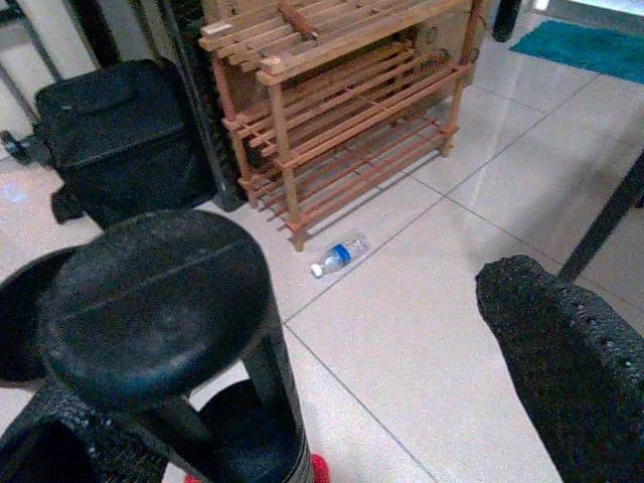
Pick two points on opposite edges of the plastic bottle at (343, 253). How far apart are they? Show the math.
Real size ≈ 15.1 cm
Endpoints: (312, 273), (365, 239)
Size in the image = sqrt((365 - 312)^2 + (273 - 239)^2) = 63 px
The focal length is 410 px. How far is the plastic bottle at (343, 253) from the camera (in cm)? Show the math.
Depth = focal length * real size / size in the image = 410 * 15.1 / 63 = 98.3 cm
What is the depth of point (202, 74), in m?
0.815
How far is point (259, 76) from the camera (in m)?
0.656
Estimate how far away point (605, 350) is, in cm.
6.1
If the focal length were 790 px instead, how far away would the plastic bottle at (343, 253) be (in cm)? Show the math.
Depth = focal length * real size / size in the image = 790 * 15.1 / 63 = 189.3 cm
